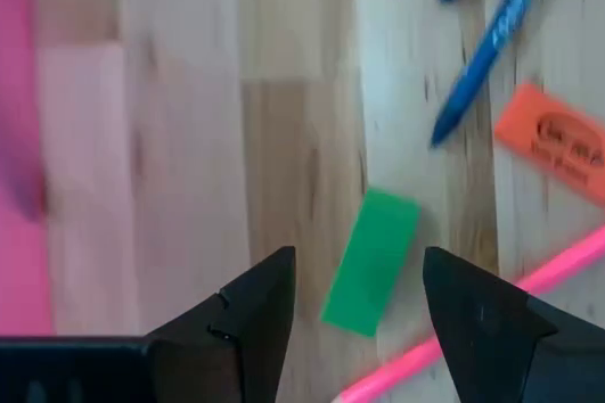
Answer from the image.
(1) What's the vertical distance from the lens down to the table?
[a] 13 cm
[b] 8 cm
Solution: [a] 13 cm
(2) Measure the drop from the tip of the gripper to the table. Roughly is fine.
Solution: 2 cm
